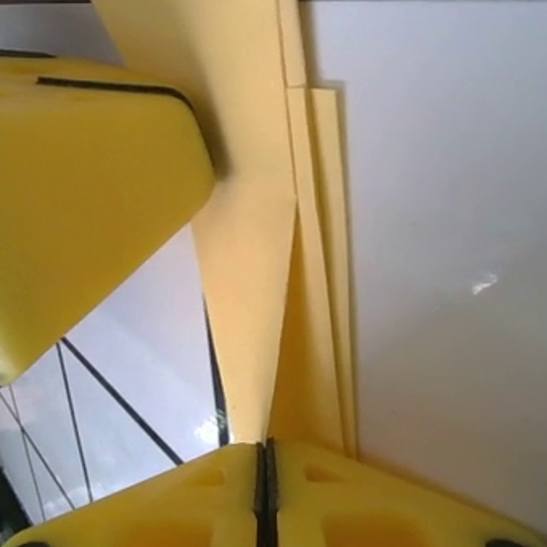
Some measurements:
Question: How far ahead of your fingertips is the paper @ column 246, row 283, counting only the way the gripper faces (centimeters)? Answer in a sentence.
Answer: Counting only the direction the gripper points, the paper @ column 246, row 283 is ahead of the jaw tips by 1.3cm.

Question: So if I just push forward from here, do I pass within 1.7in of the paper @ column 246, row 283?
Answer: Yes

